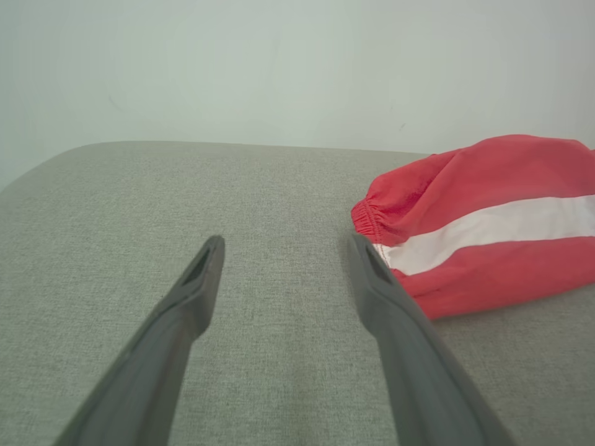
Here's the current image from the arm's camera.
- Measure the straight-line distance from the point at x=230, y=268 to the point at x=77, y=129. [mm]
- ~620 mm
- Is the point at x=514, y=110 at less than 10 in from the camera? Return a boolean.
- false
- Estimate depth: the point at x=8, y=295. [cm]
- I'd say 20.5 cm.
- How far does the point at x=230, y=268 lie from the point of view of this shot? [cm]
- Roughly 23.6 cm from the viewpoint.
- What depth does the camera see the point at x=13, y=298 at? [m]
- I'd say 0.202 m.
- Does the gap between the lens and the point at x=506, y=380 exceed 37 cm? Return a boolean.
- false
